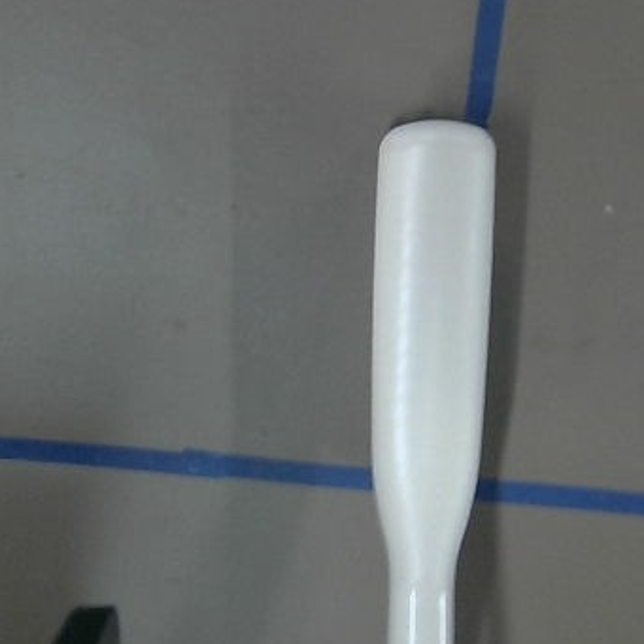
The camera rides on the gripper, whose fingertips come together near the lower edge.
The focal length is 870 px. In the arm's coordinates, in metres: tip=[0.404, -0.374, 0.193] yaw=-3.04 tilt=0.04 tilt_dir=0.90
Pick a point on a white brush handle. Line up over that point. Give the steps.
White brush handle: at (435, 165)
Where the gripper would land: (368, 426)
Offset right in the image: about 0.022 m
Offset up in the image: about 0.088 m
Image right, in the arm's axes = (cos(yaw), sin(yaw)) = (cos(-3.04), sin(-3.04)) = (-0.995, -0.101)
Image up, in the arm's axes = (-sin(yaw), cos(yaw)) = (0.101, -0.995)
Move = offset right * image right + offset up * image up = 0.022 * (-0.995, -0.101) + 0.088 * (0.101, -0.995) = (-0.013, -0.090) m
New position = tip + move = (0.404, -0.374) + (-0.013, -0.090) = (0.391, -0.464) m
Length of the move = sqrt((-0.013)^2 + (-0.090)^2) = 0.091 m
Already lined up (within 0.02 m)? 0.091 >= 0.02, so no
